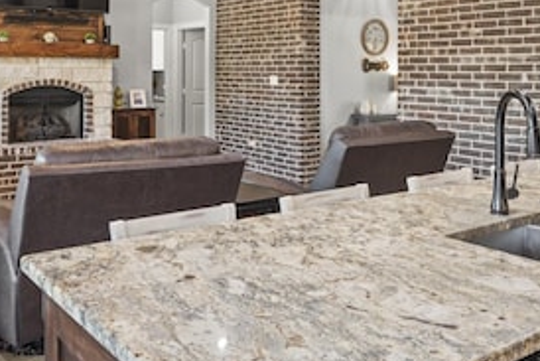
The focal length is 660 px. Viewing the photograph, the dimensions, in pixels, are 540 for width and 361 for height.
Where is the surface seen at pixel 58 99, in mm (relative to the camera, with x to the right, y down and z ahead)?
(-2392, -928, 7381)

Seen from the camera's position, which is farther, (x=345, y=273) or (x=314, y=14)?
(x=314, y=14)

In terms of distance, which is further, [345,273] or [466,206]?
[466,206]

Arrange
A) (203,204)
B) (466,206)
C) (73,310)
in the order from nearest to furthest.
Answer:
(73,310), (466,206), (203,204)

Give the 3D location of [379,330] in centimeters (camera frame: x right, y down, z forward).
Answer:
(19, 25, 117)

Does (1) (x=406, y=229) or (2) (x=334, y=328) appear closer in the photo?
(2) (x=334, y=328)

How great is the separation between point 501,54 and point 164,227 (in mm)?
3838

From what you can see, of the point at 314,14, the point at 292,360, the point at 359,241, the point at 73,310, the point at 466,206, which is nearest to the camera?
the point at 292,360

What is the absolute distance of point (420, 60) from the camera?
570 cm

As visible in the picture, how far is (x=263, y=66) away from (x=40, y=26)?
2541mm

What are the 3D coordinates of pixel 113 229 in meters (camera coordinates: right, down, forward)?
(-0.42, 0.13, 1.82)

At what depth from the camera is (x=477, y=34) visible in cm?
514

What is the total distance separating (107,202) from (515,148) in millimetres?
3350

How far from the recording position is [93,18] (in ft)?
24.3

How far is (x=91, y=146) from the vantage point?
10.2ft

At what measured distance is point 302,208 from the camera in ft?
7.35

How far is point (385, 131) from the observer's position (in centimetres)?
435

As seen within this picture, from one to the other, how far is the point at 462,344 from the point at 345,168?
3.03 meters

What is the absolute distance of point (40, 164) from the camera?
2901mm

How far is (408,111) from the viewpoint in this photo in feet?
19.2

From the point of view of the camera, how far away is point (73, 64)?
23.5 ft

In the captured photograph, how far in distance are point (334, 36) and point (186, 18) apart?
2740mm

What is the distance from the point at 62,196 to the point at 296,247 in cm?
151
